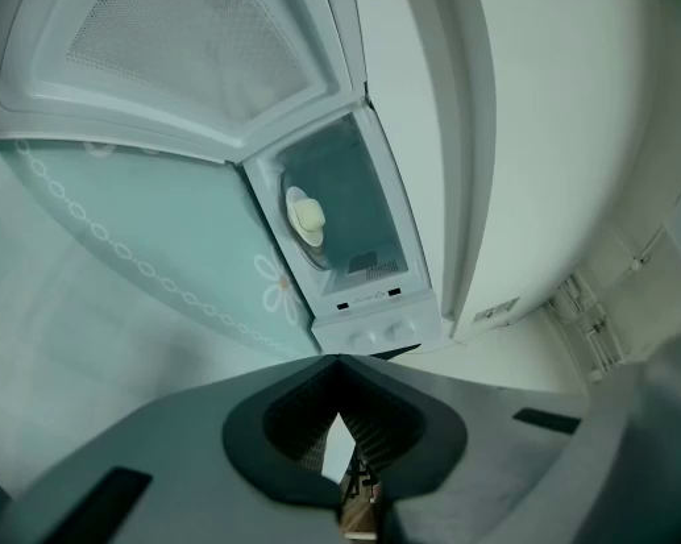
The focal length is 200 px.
I need to know which of the spot at pixel 465,174 and the spot at pixel 295,160 is farther from the camera.
Answer: spot at pixel 465,174
Report the depth value at the spot at pixel 204,337. [centimetres] Roughly is fine. Number only.
Answer: 19
What's the camera depth reading for the spot at pixel 231,361, in centimetres? Roughly is fine. Number only.
Answer: 21
So how far away from us is the spot at pixel 448,333 in this picture, in centimetres? Roughly is fine. Number only.
Answer: 254
Does the spot at pixel 447,358 lie farther from the camera than the spot at pixel 244,323?
Answer: yes
Measure the spot at pixel 465,174 to the spot at pixel 295,160, straight line. [centimetres] Roughly is fine. Number only.
Answer: 86
what's the real distance the spot at pixel 244,323 to the spot at pixel 448,333
[centimetres] Roughly is fine. Number only.
Answer: 293
